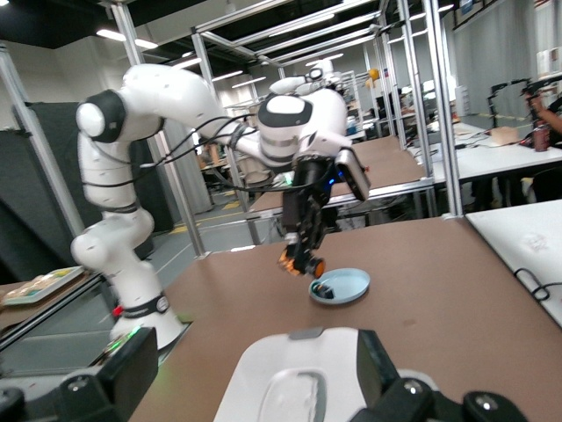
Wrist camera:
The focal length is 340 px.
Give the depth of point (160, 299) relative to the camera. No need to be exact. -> It's roughly 97 cm from the lens.
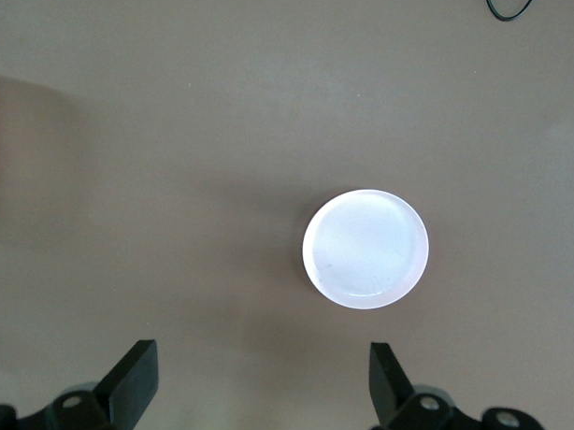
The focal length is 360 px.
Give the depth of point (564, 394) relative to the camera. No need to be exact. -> It's roughly 58 cm from the lens.
